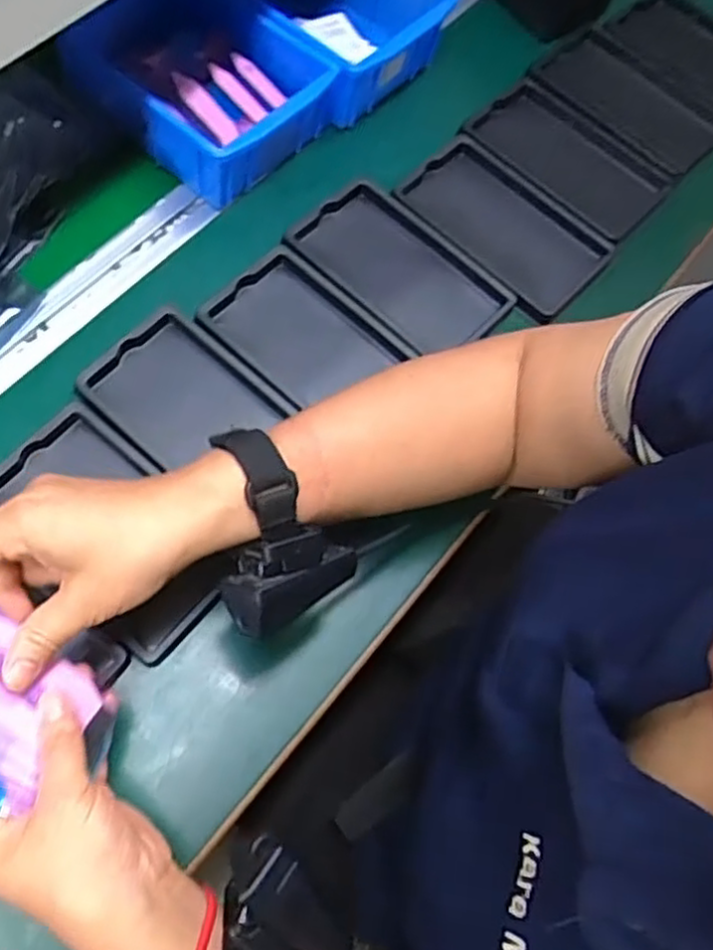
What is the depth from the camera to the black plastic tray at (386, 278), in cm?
54.9
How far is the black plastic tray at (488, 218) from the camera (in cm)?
57.4
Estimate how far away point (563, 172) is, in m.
0.60
